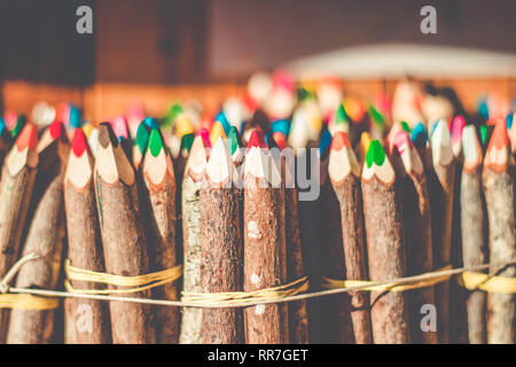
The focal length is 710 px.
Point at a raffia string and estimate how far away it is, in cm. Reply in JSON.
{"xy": [388, 286], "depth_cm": 21.2}
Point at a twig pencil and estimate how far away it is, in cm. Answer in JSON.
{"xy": [44, 239], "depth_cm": 21.4}
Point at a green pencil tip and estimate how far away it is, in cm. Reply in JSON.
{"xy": [142, 137], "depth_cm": 21.9}
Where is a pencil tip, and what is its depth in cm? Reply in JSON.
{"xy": [499, 137], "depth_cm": 21.6}
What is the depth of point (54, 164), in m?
0.22
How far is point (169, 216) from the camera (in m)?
0.21
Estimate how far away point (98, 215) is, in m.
0.21
